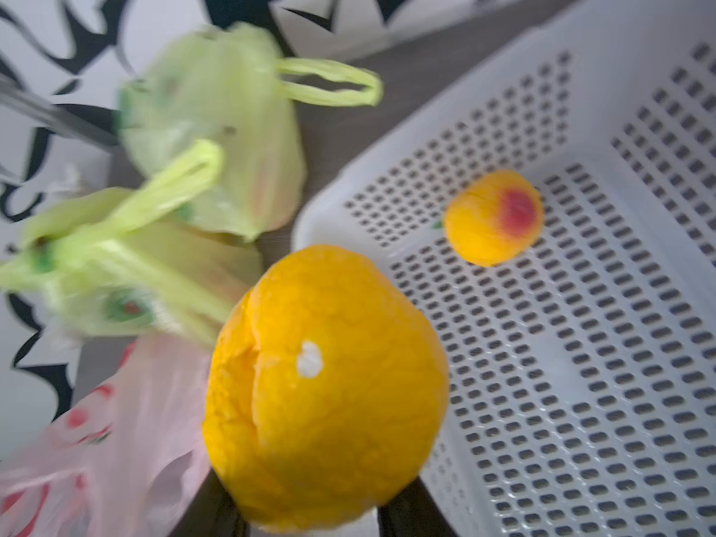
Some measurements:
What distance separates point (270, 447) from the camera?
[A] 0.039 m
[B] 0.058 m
B
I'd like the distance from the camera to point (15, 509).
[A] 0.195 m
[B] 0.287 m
A
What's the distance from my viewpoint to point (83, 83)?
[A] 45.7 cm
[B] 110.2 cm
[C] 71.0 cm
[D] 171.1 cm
A
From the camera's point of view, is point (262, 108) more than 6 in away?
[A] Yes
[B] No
A
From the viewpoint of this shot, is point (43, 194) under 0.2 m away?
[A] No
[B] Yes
A
